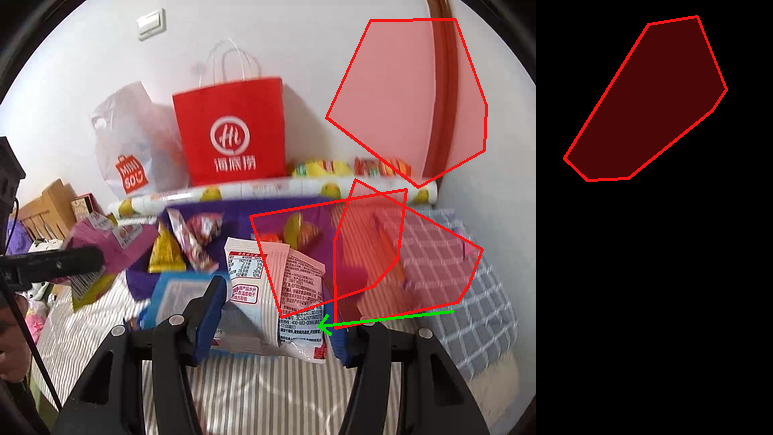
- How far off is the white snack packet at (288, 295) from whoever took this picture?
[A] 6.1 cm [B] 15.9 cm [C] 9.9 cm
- C
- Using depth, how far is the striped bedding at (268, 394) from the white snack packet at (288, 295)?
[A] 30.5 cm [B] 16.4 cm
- B
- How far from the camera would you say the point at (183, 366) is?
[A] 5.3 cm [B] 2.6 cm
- A
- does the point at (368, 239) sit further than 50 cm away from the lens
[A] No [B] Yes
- A
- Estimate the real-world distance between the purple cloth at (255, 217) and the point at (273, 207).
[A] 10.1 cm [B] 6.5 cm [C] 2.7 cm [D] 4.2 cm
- D
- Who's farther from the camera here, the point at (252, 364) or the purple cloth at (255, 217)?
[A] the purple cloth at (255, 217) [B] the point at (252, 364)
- A
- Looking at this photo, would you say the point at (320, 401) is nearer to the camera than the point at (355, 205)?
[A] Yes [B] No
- A
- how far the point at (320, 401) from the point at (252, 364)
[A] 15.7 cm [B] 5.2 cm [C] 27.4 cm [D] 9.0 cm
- D
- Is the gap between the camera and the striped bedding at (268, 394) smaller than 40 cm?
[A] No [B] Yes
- B
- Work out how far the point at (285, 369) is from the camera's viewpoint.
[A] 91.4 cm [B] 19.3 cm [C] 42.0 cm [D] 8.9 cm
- B
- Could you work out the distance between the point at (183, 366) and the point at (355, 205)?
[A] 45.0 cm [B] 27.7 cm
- A
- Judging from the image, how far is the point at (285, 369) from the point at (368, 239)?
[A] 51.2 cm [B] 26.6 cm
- B
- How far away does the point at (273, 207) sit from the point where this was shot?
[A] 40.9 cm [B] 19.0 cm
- A
